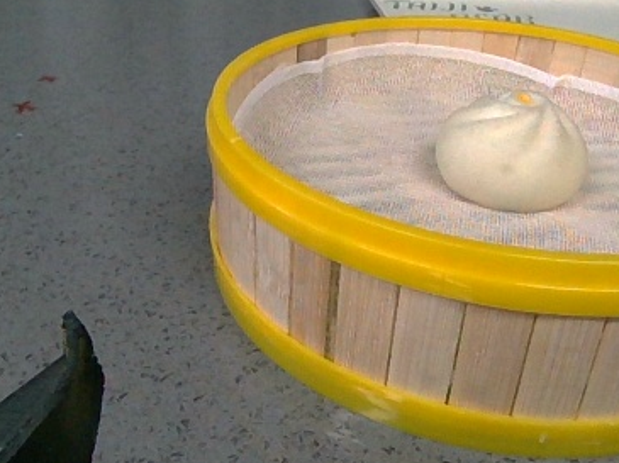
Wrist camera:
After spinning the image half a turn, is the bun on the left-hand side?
yes
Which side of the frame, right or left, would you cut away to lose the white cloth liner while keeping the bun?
left
